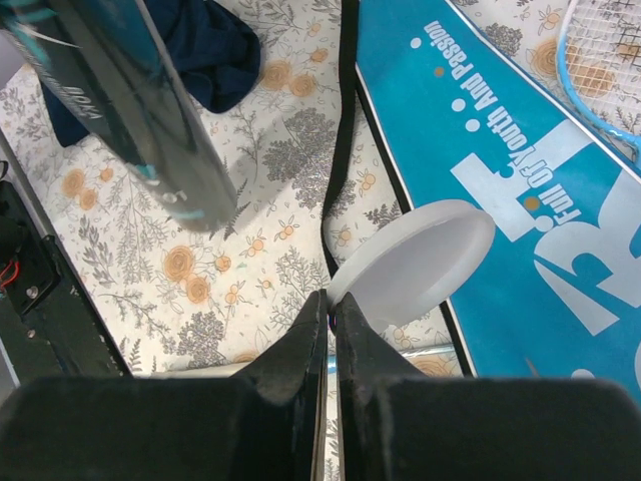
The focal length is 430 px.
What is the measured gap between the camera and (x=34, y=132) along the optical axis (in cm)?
62.7

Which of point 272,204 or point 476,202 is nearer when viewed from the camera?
point 476,202

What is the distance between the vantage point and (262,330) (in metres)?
0.426

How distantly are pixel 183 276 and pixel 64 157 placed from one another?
0.272m

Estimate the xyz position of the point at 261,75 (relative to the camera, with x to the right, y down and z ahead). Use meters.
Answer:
(-0.067, -0.190, 0.504)

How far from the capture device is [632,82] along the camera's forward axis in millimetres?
358

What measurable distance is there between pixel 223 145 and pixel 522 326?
36.2 cm

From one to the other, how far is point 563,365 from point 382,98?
27.6cm

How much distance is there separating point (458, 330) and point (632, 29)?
0.308m

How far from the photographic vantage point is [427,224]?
130 millimetres

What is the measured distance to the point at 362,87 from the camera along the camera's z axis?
424mm

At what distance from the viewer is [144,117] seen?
0.937 feet

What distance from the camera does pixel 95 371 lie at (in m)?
0.487

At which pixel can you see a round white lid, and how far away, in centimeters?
(413, 261), 15.5 centimeters

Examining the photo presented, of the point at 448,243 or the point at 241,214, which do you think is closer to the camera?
the point at 448,243

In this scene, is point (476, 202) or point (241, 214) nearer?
point (476, 202)

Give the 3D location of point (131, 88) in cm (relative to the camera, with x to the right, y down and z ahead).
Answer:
(-11.4, -9.2, 26.5)

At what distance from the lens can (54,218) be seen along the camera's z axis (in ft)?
1.869
